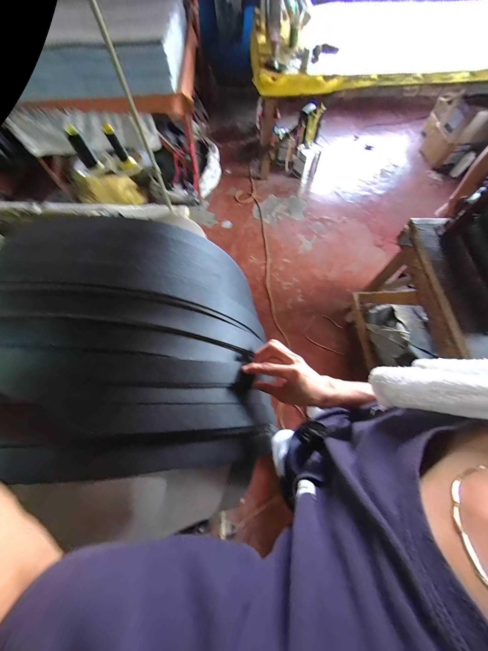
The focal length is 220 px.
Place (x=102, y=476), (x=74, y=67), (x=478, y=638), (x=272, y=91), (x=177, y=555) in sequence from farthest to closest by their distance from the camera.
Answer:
(x=272, y=91) > (x=74, y=67) > (x=102, y=476) > (x=177, y=555) > (x=478, y=638)

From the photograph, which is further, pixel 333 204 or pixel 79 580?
pixel 333 204

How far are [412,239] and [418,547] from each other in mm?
1131

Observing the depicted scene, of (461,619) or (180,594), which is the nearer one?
(461,619)

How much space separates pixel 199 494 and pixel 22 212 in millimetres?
1059

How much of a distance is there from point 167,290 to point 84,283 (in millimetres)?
99

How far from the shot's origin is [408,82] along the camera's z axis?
155.1 centimetres

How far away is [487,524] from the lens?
0.131 m

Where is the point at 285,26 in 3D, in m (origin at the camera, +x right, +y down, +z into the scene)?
(0.311, -2.227, 1.638)

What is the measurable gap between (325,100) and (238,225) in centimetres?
113.9

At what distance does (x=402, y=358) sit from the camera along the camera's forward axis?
1167mm

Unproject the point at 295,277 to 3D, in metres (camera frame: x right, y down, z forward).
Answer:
(0.433, -0.406, 1.838)

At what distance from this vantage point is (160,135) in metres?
1.655

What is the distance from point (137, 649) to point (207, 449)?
21.4 centimetres

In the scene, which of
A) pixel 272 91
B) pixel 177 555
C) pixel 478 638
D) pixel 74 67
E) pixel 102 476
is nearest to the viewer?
pixel 478 638

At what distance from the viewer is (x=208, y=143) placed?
1.979 meters

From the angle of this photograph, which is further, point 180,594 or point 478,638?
point 180,594

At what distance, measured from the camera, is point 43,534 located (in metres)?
0.207

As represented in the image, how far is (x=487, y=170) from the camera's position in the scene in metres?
1.081

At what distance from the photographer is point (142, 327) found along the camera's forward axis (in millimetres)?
284

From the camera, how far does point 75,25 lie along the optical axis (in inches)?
49.25

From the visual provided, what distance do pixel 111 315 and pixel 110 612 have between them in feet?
0.817

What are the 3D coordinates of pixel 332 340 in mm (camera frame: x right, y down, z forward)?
(652, 108, 1621)
